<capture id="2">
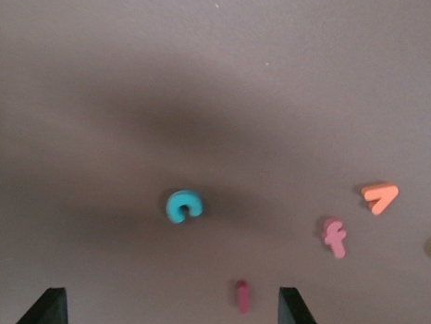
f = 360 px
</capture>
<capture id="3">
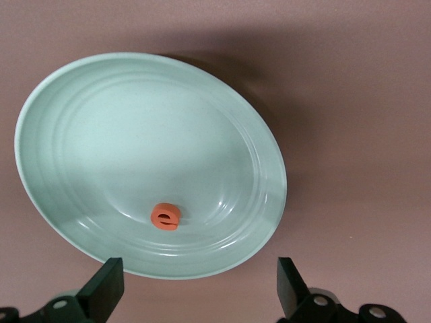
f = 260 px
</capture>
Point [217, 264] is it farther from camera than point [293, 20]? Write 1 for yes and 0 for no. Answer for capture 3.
1

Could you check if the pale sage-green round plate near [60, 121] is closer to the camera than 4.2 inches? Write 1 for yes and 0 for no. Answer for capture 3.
0

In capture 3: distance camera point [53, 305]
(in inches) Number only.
4.0

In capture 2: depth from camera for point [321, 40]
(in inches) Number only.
9.3

